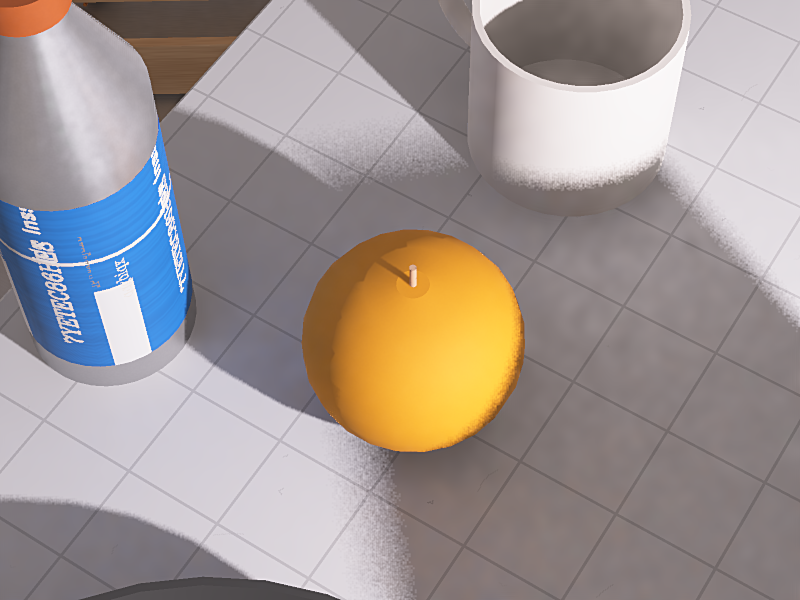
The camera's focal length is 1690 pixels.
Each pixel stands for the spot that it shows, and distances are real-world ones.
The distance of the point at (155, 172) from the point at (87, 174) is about 0.036 meters.
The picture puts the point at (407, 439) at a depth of 0.592 meters.
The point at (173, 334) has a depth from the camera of 0.642 meters.
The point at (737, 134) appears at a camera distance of 0.710 meters.
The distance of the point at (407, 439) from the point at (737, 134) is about 0.218 meters.
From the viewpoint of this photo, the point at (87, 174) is 0.540 meters away.
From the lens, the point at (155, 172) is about 0.571 meters away.
